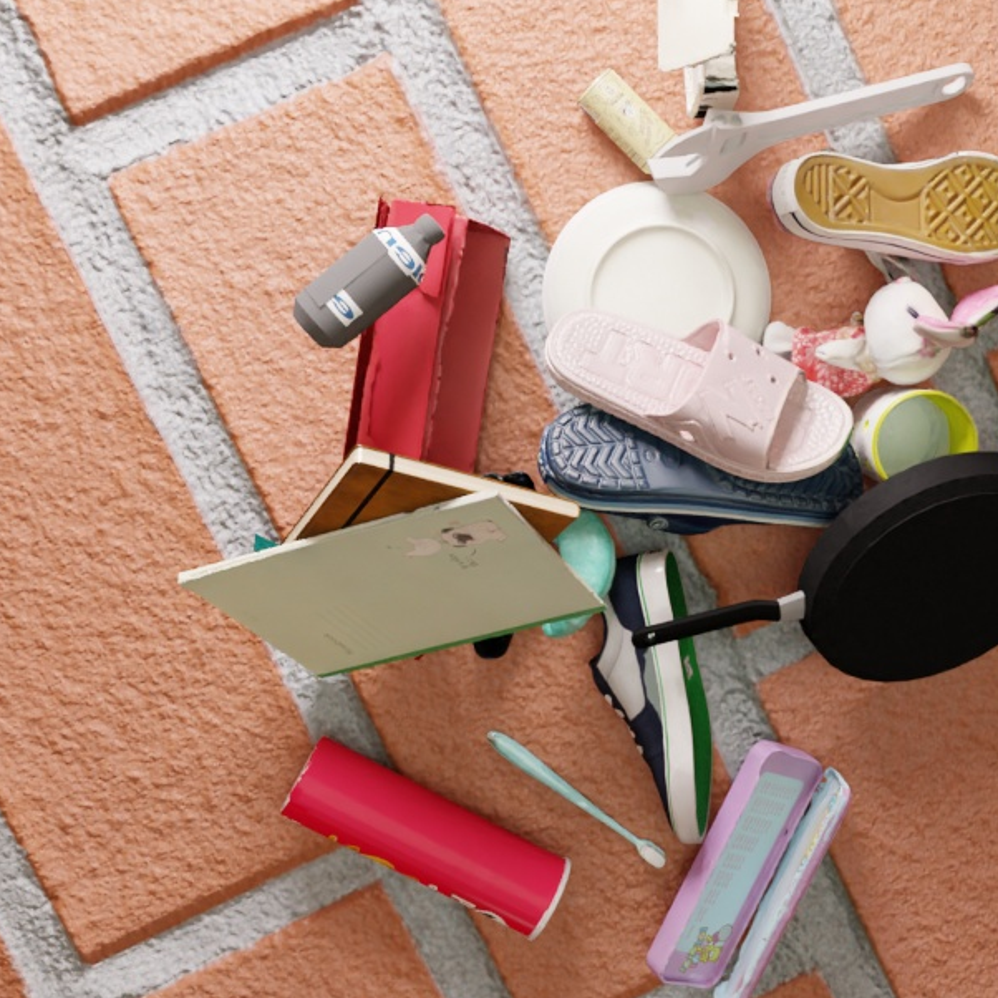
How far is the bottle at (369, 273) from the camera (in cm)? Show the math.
Edge pixels: (306, 332), (437, 221)
Actual span parallel to the image plane ≈ 11.3 cm
Apparent span = √((437 - 306)² + (332 - 221)²) = 172 px
Focal length ≈ 1520 px
Distance from the camera = focal length · actual span / apparent span = 1520 · 11.3 / 172 = 99.9 cm
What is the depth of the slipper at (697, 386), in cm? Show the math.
Edge pixels: (563, 318), (840, 454)
Actual span parallel to the image plane ≈ 22.8 cm
Apparent span = √((840 - 563)² + (454 - 318)²) = 309 px
Distance from the camera = focal length · actual span / apparent span = 1520 · 22.8 / 309 = 112.2 cm
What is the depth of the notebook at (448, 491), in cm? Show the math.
Edge pixels: (253, 538), (502, 655)
Actual span parallel to the image plane ≈ 19.7 cm
Apparent span = √((502 - 253)² + (655 - 538)²) = 275 px
Distance from the camera = focal length · actual span / apparent span = 1520 · 19.7 / 275 = 108.9 cm
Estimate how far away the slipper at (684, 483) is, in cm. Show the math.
Edge pixels: (538, 446), (857, 497)
Actual span parallel to the image plane ≈ 25.1 cm
Apparent span = √((857 - 538)² + (497 - 446)²) = 323 px
Distance from the camera = focal length · actual span / apparent span = 1520 · 25.1 / 323 = 118.1 cm
